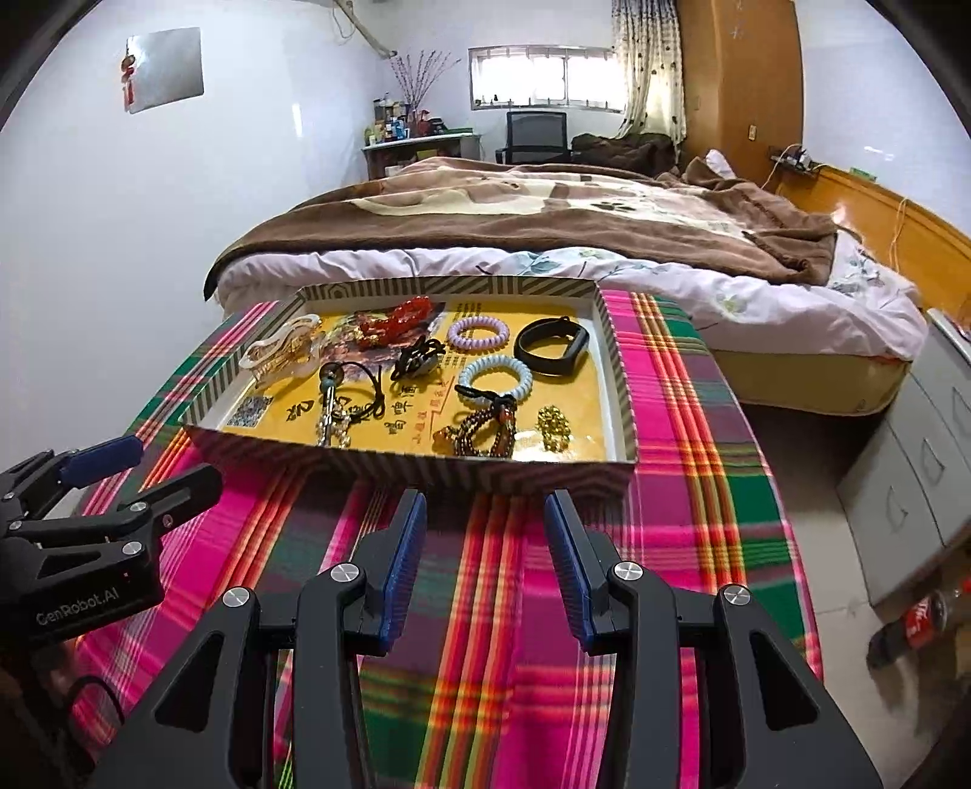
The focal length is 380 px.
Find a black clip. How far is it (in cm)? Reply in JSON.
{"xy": [417, 360], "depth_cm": 28.3}
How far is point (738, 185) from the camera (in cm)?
119.9
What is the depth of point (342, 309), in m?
0.397
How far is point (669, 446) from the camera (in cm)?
22.8
